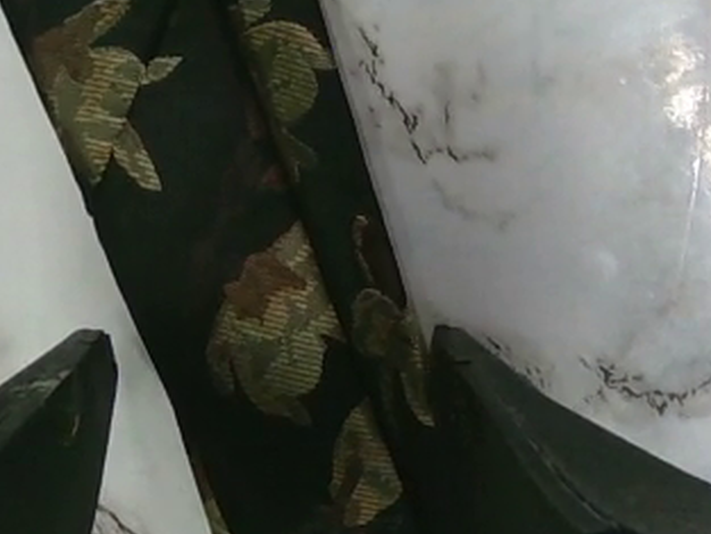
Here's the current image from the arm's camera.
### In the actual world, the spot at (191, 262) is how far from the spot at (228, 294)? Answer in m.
0.008 m

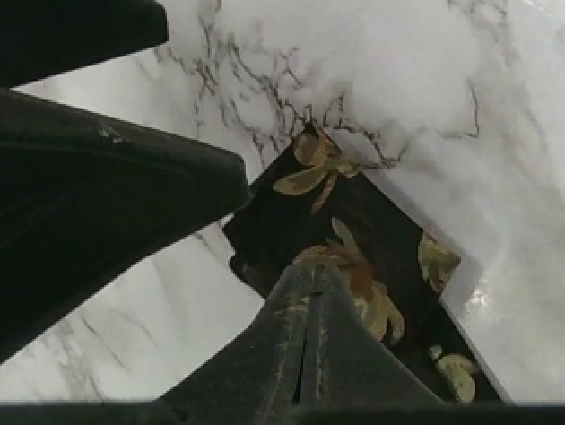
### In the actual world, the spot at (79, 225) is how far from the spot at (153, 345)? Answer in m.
0.150 m

